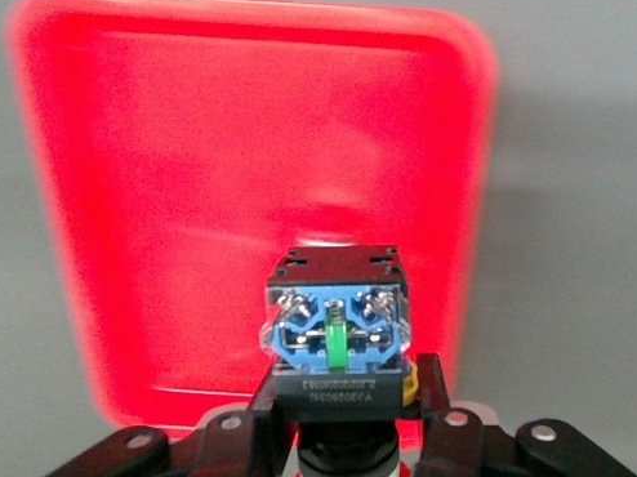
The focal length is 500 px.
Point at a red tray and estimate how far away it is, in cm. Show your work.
Pixel: (166, 157)
Edges: (45, 205), (475, 233)
Size in the image = √((475 − 45)² + (233 − 205)²) = 431 px
Real size ≈ 29.9 cm
Distance = focal length × real size / size in the image = 500 × 29.9 / 431 = 34.7 cm
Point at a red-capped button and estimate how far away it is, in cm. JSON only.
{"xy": [337, 339], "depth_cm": 12.2}
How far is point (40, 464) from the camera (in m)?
0.456
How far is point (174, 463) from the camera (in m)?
0.110
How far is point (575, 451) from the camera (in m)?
0.103
